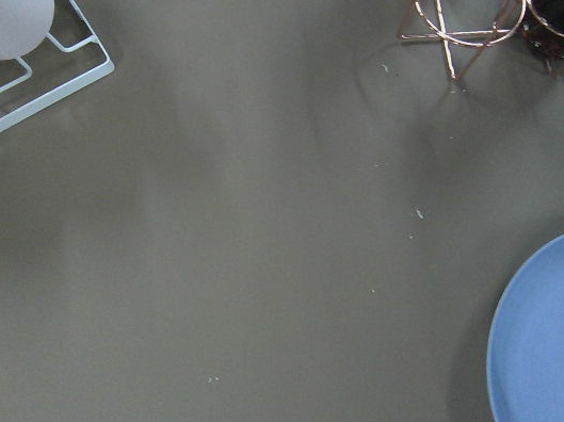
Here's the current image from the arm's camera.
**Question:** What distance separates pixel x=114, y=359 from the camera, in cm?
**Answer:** Around 36 cm.

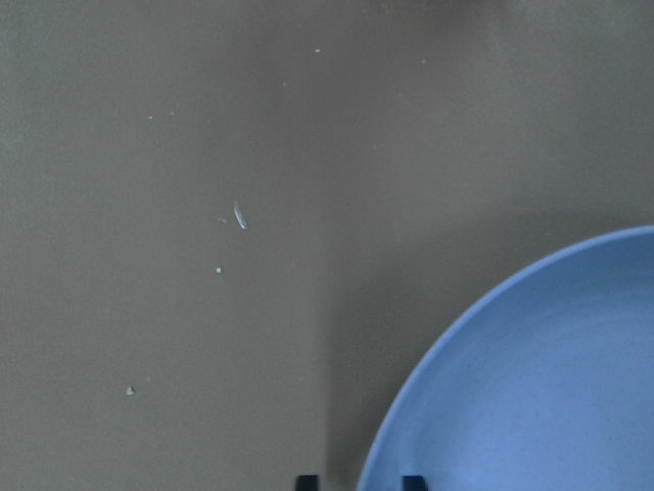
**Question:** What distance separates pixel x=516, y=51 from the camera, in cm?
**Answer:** Around 19 cm.

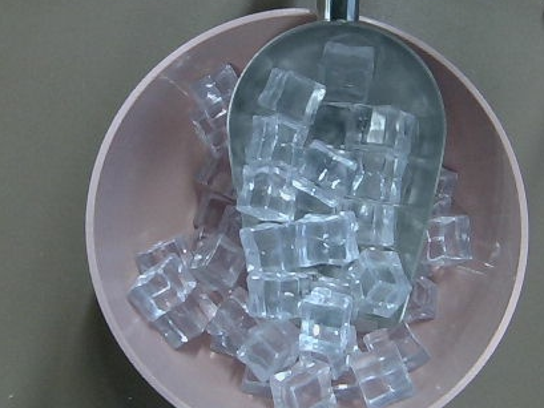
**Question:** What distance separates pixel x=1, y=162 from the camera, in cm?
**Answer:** Around 37 cm.

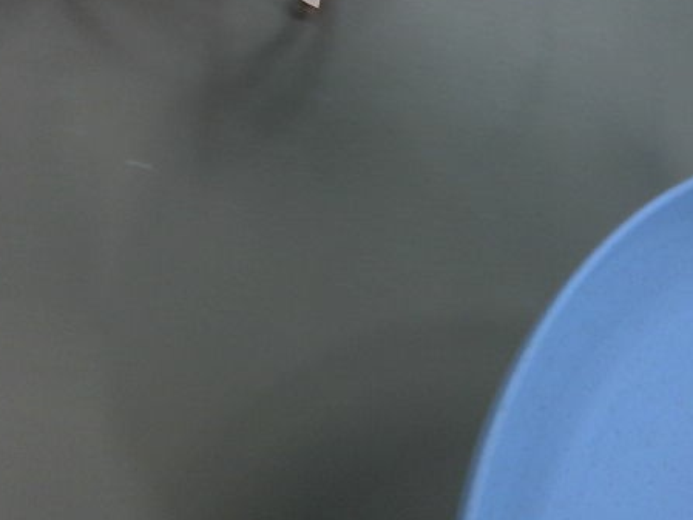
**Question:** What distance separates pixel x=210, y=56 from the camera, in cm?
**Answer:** Around 24 cm.

